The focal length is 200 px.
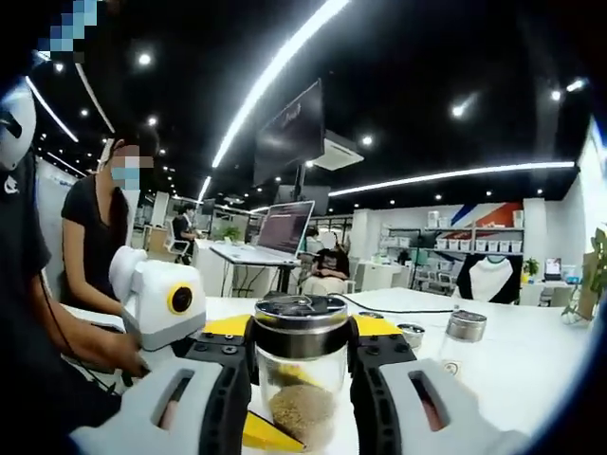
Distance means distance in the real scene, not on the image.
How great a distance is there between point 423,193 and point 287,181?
12.029 ft

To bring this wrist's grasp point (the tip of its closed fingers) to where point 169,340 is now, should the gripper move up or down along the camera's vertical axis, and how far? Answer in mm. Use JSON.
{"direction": "down", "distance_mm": 32}

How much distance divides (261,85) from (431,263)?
16.318 feet

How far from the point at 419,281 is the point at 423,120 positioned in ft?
11.135

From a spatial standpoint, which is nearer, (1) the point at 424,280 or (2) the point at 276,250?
(2) the point at 276,250

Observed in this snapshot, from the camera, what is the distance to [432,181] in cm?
397.2

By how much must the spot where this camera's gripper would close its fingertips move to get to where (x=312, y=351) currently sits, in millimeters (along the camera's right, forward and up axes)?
(-6, -44, -4)

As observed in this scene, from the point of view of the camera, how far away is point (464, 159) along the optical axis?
268.6 centimetres

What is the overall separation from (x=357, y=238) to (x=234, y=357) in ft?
18.433

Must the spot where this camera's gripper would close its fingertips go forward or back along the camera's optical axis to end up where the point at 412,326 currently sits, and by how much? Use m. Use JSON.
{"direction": "forward", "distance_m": 0.095}

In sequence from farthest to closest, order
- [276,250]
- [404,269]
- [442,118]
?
[404,269] > [442,118] > [276,250]

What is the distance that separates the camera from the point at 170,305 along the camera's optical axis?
11.5 centimetres

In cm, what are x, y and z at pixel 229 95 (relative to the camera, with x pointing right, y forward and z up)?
(-106.9, 233.4, 195.2)

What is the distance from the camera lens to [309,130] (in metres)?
0.669

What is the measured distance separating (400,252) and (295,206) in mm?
4846

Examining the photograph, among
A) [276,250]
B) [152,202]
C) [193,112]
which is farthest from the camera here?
[152,202]

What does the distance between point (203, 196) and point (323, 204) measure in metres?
5.114

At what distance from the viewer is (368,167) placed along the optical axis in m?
4.002

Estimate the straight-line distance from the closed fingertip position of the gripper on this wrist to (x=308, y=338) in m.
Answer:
0.044

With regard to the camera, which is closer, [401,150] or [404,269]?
[401,150]

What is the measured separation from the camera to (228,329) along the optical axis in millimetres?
84

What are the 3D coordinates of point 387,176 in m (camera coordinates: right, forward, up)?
(1.975, 4.227, 1.181)

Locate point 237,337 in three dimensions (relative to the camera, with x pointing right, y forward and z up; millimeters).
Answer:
(-29, 78, -50)

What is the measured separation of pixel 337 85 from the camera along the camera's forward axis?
2.027m

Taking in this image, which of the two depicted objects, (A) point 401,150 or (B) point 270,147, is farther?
(A) point 401,150

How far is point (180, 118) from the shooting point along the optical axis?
2.824 metres

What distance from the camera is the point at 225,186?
18.188 feet
